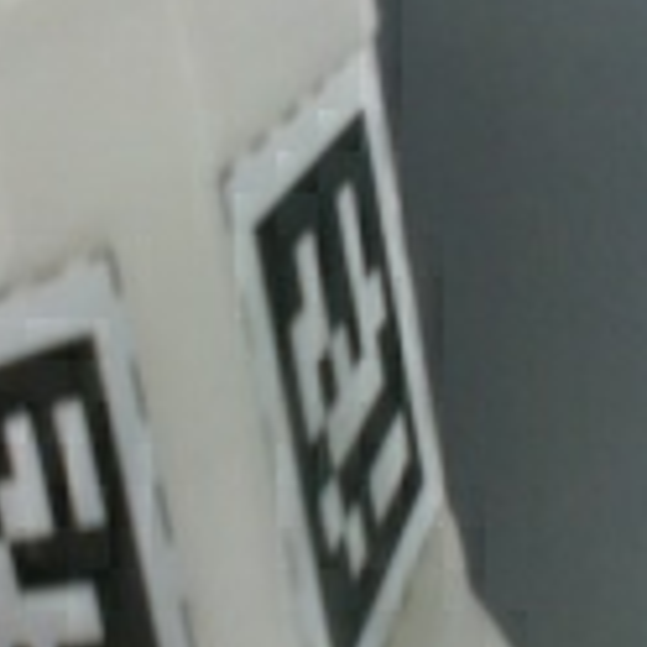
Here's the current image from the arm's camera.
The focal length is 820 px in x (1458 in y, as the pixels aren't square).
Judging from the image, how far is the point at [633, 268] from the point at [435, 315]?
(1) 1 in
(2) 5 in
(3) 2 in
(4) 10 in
(1)
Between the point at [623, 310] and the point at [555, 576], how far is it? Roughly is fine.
1 in
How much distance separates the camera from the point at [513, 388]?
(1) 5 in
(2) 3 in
(1)
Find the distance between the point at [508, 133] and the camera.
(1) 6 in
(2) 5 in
(2)
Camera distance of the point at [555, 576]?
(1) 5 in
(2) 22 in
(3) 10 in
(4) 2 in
(1)
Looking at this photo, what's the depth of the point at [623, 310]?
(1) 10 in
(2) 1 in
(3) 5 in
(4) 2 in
(3)
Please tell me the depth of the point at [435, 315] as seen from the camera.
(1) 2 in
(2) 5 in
(2)
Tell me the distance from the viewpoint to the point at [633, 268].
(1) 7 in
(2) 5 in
(2)
